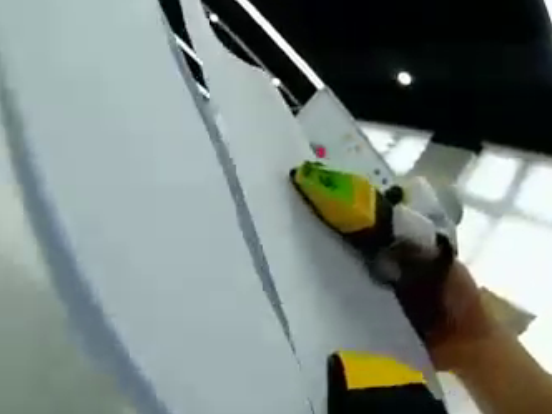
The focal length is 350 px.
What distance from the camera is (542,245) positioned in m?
2.133

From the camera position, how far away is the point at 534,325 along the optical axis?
1872 mm

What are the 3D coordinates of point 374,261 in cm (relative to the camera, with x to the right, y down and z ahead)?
(5.9, 3.4, 20.5)

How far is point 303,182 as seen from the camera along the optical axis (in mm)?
179

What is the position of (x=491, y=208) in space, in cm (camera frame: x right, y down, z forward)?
(186.1, 3.6, 264.7)

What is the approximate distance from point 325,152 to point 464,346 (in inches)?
45.59

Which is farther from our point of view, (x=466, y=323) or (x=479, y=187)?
(x=479, y=187)

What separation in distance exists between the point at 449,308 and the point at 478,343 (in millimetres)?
50

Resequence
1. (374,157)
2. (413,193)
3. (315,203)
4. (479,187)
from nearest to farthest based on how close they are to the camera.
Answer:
(315,203) → (413,193) → (374,157) → (479,187)

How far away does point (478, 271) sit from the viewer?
2444mm

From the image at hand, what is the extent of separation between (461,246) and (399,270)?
2888 mm

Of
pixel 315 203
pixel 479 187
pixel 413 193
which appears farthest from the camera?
pixel 479 187

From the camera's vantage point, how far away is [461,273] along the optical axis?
9.11 inches

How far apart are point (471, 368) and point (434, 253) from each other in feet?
0.387

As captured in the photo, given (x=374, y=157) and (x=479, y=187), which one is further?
(x=479, y=187)

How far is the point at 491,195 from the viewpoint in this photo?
271.5cm

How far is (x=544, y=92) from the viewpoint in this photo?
222.0 cm

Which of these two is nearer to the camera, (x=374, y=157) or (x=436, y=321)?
(x=436, y=321)

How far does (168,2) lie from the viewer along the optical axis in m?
4.683

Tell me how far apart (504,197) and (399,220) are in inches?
121.11

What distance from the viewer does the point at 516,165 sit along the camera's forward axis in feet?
8.768

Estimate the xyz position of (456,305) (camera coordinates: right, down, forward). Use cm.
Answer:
(13.1, 7.5, 22.8)

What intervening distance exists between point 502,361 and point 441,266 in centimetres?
11.1
